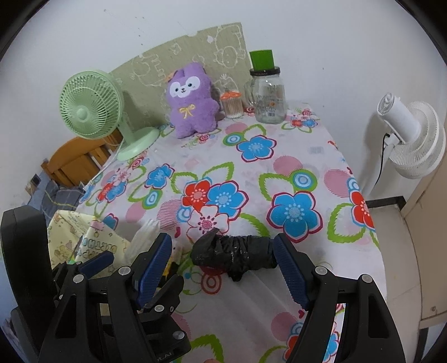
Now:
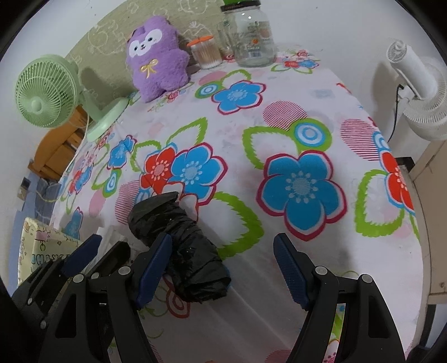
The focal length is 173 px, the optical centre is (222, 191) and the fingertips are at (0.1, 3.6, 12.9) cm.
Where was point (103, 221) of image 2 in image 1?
[142, 227]
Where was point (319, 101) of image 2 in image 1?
[312, 156]
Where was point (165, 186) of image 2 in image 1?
[203, 207]
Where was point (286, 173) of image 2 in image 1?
[285, 204]
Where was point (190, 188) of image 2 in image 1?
[222, 209]
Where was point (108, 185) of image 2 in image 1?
[148, 200]
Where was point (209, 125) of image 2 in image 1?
[235, 168]
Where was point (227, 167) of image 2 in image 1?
[248, 198]
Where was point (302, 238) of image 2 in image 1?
[293, 241]
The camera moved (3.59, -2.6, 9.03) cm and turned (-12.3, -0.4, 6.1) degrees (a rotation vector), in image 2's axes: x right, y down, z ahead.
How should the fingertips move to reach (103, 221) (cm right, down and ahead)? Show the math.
Same point in image 1: (142, 227)
Lens distortion: too large to triangulate
Depth ≈ 20.2 cm
Right of the camera ≈ -17.1 cm
Down from the camera ≈ 4.4 cm
From the fingertips = (right, down, depth) − fingertips = (-17.1, 4.4, 20.2) − (0.1, 3.6, 12.9) = (-17.2, 0.8, 7.3) cm
Is that point where the fingertips would close? no
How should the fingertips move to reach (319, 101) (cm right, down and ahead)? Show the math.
Same point in image 1: (312, 156)
Lens distortion: too large to triangulate
Depth ≈ 17.7 cm
Right of the camera ≈ 12.7 cm
Down from the camera ≈ -11.7 cm
From the fingertips = (right, down, depth) − fingertips = (12.7, -11.7, 17.7) − (0.1, 3.6, 12.9) = (12.6, -15.3, 4.8) cm
Is that point where the fingertips would close? no
